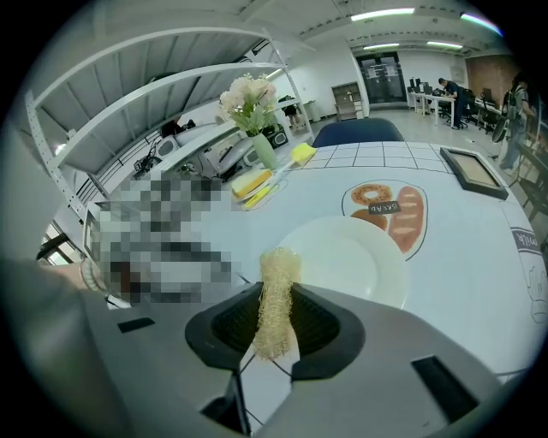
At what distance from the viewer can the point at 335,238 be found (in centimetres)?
15.5

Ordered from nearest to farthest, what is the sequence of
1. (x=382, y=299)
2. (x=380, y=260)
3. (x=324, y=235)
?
(x=382, y=299) → (x=380, y=260) → (x=324, y=235)

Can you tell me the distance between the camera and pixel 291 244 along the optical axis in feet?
0.57

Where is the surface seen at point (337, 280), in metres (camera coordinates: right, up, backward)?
(0.064, -0.064, -0.123)

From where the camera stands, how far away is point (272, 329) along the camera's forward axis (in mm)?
88

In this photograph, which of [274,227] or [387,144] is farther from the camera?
[387,144]

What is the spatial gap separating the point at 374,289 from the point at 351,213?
0.11 m

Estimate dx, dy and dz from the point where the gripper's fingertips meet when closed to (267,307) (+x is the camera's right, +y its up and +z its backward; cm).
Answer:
(-0.1, -1.8, 1.2)

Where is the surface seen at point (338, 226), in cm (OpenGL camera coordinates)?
(8.0, -0.8, -16.0)

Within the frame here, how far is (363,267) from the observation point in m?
0.12

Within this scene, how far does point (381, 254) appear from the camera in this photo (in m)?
0.11

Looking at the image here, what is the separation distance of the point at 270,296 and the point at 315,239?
98 millimetres

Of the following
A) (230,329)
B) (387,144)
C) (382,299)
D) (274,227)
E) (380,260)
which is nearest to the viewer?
(230,329)

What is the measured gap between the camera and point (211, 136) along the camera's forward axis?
0.63 m

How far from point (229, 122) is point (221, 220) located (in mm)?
718

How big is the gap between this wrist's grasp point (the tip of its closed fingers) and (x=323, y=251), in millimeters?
80

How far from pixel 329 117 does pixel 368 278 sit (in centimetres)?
518.2

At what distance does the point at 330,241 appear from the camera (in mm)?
156

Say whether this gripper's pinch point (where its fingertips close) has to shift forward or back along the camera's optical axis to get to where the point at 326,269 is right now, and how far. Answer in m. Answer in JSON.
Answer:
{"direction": "forward", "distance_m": 0.030}

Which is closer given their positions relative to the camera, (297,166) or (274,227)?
(274,227)

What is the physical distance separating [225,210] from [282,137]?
1294 mm

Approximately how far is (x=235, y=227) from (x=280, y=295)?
216 millimetres

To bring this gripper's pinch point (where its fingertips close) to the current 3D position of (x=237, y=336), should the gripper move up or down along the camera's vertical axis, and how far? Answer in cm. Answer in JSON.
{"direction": "down", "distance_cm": 2.2}

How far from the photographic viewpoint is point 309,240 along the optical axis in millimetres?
168

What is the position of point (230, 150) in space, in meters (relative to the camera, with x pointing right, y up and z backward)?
(-0.383, 0.580, -0.957)

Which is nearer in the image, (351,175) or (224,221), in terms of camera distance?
(351,175)

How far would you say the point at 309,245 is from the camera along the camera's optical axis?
164 millimetres
